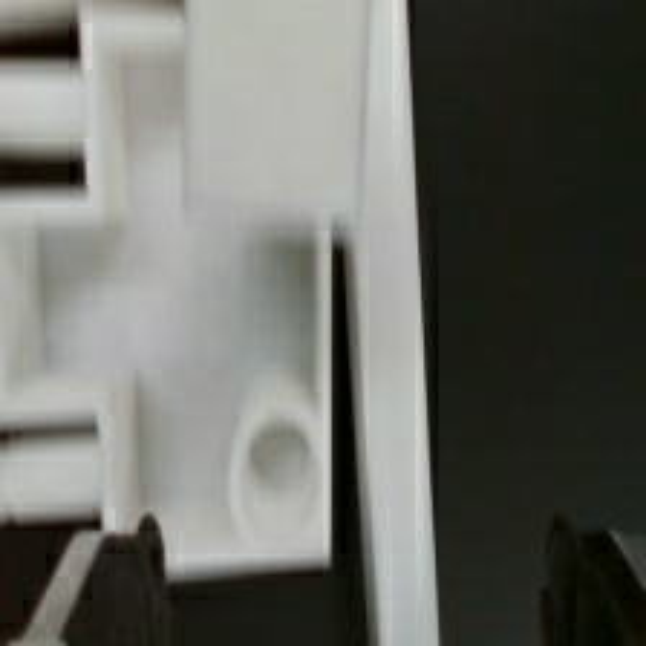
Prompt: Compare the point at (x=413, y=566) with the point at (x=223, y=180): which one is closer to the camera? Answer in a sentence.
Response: It's the point at (x=223, y=180).

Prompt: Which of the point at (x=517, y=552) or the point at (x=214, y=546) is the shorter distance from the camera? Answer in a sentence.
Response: The point at (x=214, y=546) is nearer the lens.

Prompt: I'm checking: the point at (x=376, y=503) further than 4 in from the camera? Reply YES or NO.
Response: YES

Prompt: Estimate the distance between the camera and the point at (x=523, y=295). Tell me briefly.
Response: Close to 6.9 in.

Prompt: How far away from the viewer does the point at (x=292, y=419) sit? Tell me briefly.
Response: 6.0 in or so.

